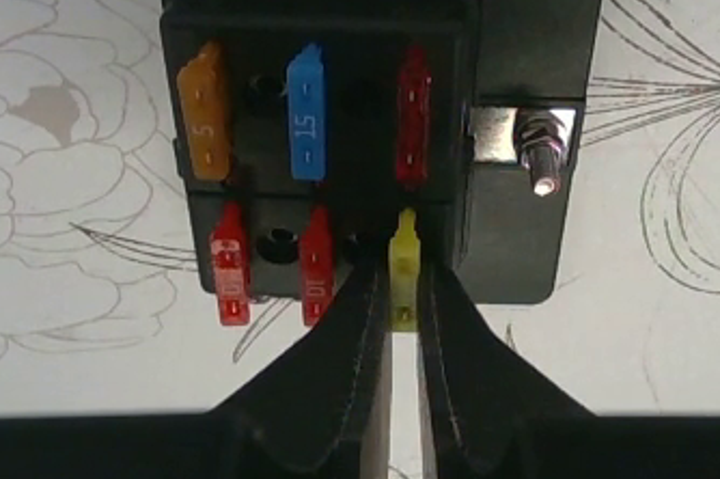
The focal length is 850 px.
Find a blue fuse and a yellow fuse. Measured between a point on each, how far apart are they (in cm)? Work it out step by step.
Blue fuse: at (307, 93), depth ≈ 12.5 cm
Yellow fuse: at (201, 83), depth ≈ 12.5 cm
Difference in the image plane ≈ 1.6 cm
Depth difference = 12.5 - 12.5 = 0.0 cm
Total distance = sqrt(difference in the image plane^2 + depth difference^2) = sqrt(1.6^2 + 0.0^2) = 1.6 cm
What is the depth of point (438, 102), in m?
0.132
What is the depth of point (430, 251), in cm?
14.9
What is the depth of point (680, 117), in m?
0.156
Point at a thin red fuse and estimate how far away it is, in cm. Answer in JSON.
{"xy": [229, 238], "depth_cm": 14.2}
